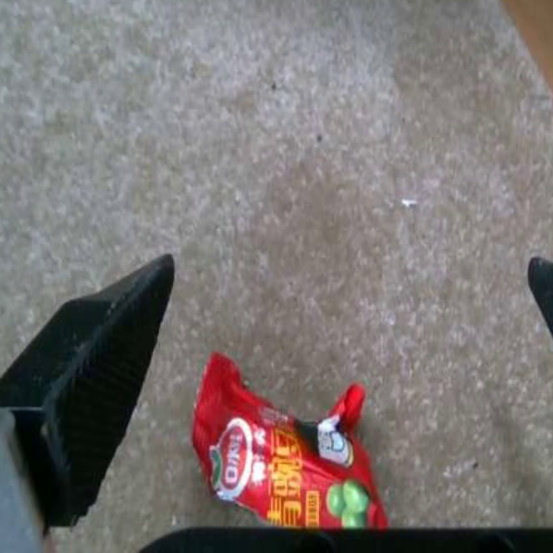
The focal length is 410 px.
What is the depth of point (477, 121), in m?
0.244
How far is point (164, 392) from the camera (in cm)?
15.9
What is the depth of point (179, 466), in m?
0.150
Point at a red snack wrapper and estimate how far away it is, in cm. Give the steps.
Position in the image: (280, 470)
Edges: (193, 427), (371, 466)
Span in pixels = sqrt((371 - 193)^2 + (466 - 427)^2) = 182 px
Actual span ≈ 6.3 cm
Depth = focal length * actual span / span in pixels = 410 * 6.3 / 182 = 14.2 cm
